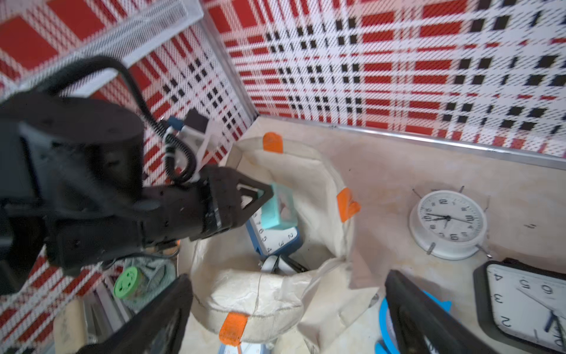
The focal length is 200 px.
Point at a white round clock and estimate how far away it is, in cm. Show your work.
Location: (447, 219)
Edges: (437, 256), (458, 193)
Size in the image = sqrt((458 - 437)^2 + (256 - 193)^2) = 66 px
Real size: about 11.9 cm
Distance = focal length * real size / size in the image = 200 * 11.9 / 66 = 36.1 cm
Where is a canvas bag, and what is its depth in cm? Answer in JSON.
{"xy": [248, 305], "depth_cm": 28.9}
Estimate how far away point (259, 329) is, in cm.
25.4
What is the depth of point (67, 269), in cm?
14.6
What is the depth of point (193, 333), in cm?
43.0
